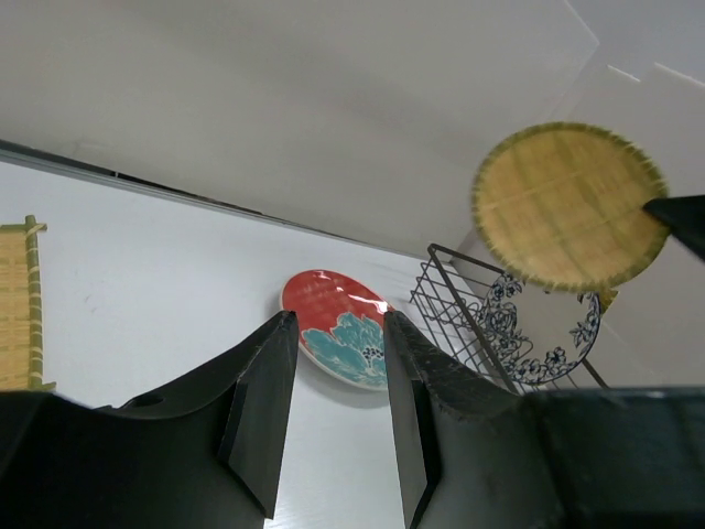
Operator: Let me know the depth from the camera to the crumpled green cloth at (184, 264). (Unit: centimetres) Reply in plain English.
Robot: I can't find the crumpled green cloth in this picture.
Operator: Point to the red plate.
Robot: (336, 327)
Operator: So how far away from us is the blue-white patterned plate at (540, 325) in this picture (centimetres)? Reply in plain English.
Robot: That's 69.0 cm.
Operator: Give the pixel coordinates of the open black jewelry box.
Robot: This image doesn't seem to have an open black jewelry box in it.
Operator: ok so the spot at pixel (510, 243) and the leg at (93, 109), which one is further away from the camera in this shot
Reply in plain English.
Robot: This photo doesn't show any leg.
